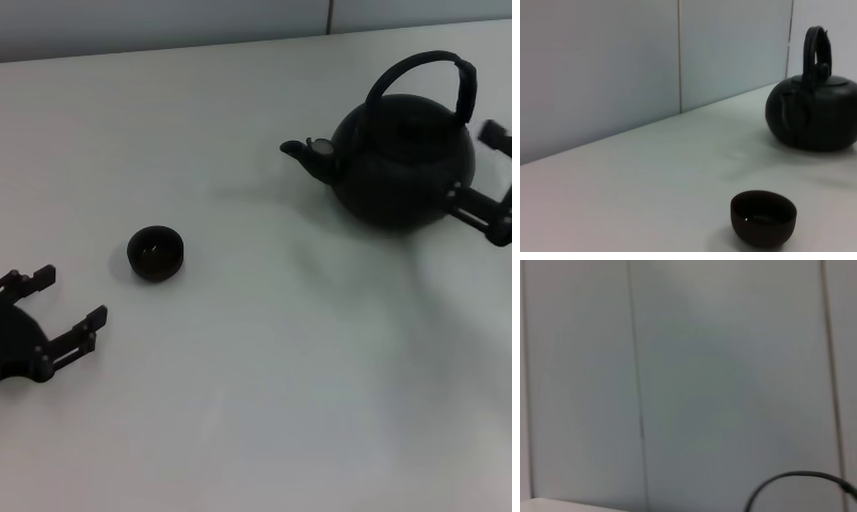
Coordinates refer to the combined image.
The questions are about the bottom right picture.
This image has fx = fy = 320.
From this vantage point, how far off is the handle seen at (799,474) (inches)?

19.3 in

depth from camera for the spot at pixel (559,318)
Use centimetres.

79.2 cm

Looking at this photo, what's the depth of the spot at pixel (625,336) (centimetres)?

69.4 cm

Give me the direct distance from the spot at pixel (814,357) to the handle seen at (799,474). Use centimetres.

17.8 cm

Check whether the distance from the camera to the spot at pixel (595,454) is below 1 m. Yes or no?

Yes

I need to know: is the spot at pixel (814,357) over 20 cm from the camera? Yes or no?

Yes

